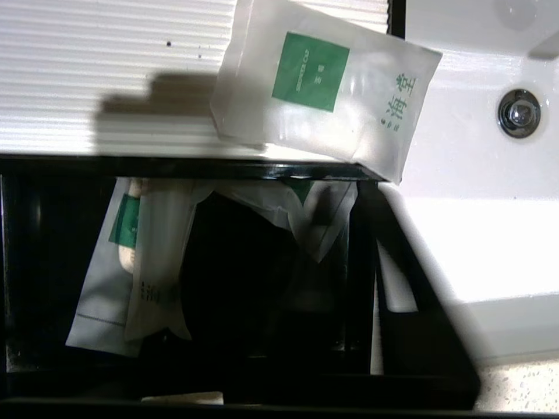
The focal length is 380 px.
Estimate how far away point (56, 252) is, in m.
0.221
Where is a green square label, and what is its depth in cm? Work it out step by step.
Location: (312, 63)
Endpoints: (301, 104), (318, 39)
Size in the image = √((318 - 301)² + (104 - 39)²) = 67 px
True size ≈ 3.2 cm
Depth = focal length · true size / size in the image = 380 · 3.2 / 67 = 18.1 cm
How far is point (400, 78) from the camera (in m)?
0.191
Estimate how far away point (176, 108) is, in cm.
17.5
